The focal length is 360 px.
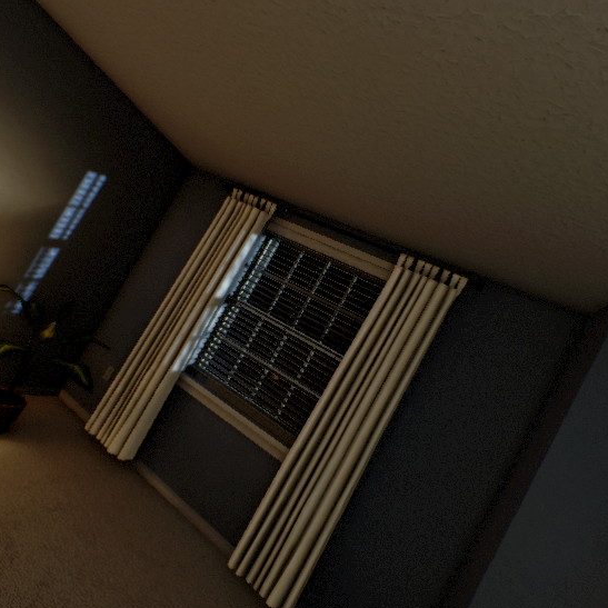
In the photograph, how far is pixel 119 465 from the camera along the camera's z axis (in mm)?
2715

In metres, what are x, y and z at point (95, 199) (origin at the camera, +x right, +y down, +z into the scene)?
(-1.64, -0.81, 2.80)

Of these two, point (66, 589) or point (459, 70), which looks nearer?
point (459, 70)

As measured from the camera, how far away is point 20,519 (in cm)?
181

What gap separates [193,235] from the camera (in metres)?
3.24

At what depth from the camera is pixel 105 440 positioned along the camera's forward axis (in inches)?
105

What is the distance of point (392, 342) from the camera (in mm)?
2287

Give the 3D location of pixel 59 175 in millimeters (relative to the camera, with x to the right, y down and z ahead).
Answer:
(-1731, -906, 2525)

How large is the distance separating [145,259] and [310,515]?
261 centimetres

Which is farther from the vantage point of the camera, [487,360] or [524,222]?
[487,360]

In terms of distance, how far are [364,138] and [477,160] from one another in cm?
51

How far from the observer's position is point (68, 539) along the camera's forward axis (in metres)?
1.84

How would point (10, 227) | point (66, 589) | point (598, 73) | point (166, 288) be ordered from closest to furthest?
point (598, 73) → point (66, 589) → point (10, 227) → point (166, 288)

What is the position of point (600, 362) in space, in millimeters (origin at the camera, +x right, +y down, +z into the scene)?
(1384, 279, 1676)

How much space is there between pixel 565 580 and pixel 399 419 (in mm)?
1037

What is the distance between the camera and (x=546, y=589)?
4.94 feet

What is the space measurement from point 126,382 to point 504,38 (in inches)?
116

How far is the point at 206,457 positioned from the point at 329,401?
1.07 meters

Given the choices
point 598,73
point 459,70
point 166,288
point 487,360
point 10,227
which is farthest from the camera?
point 166,288

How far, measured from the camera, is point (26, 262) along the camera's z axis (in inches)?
101

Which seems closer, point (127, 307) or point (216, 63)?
point (216, 63)

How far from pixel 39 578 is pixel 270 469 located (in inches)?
52.4

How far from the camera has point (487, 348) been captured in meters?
2.25
